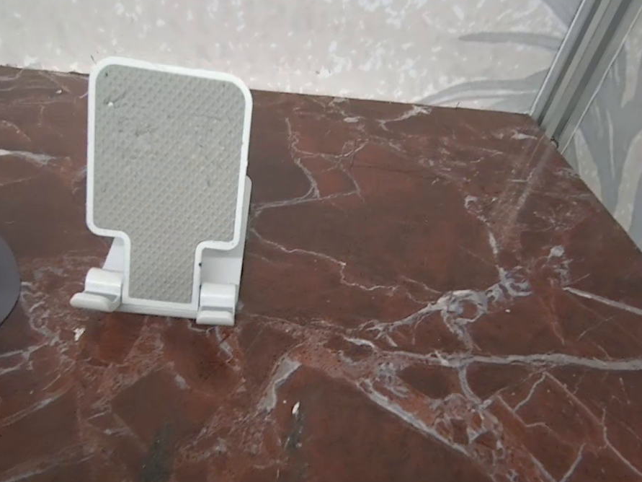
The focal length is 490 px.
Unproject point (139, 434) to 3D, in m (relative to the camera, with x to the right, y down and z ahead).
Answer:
(-0.072, 0.071, 0.185)

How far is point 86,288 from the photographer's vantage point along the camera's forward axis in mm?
211

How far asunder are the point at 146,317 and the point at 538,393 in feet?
0.621

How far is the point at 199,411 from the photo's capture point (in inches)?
7.74

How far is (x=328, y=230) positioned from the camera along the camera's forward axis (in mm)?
294

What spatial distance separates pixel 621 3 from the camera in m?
0.417

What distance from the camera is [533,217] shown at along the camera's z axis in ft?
1.120

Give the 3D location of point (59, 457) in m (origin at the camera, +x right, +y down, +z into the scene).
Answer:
(-0.097, 0.075, 0.173)

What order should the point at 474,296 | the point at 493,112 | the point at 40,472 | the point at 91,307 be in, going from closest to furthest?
the point at 40,472 → the point at 91,307 → the point at 474,296 → the point at 493,112

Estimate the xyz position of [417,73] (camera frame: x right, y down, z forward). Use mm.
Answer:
(87, -143, 464)

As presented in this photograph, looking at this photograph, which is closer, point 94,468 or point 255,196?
point 94,468

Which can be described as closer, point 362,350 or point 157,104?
point 157,104

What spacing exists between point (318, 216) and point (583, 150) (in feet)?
0.979

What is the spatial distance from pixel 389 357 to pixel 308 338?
0.131 feet

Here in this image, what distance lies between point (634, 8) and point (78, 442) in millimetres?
486

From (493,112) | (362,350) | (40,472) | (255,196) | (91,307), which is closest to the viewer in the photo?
(40,472)

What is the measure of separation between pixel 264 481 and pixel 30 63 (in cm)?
38.7

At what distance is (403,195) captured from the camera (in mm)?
334

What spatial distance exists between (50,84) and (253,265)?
0.225m

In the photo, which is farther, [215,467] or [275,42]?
[275,42]

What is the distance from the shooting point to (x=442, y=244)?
0.304 meters

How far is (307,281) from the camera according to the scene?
26.0 centimetres

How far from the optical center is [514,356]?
0.816ft
